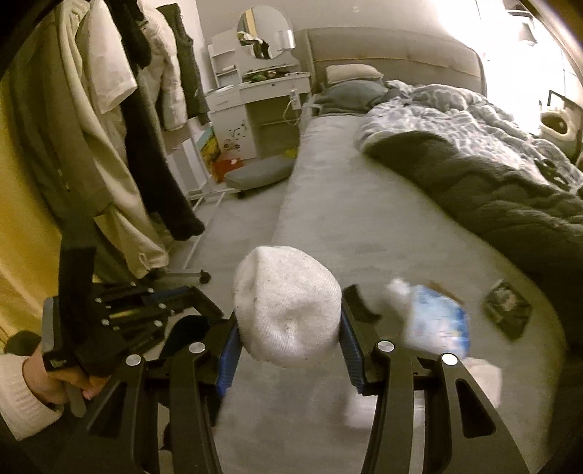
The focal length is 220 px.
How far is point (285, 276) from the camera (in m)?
0.107
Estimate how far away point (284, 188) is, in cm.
133.2
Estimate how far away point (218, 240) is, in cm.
108.1
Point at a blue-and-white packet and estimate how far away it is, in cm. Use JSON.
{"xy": [437, 320], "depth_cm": 15.0}
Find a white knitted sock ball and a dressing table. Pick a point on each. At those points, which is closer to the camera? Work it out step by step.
White knitted sock ball: at (288, 302), depth ≈ 10.0 cm
Dressing table: at (262, 91), depth ≈ 125.8 cm
Compare the depths: 10.0 < 125.8
Closer to the camera: white knitted sock ball
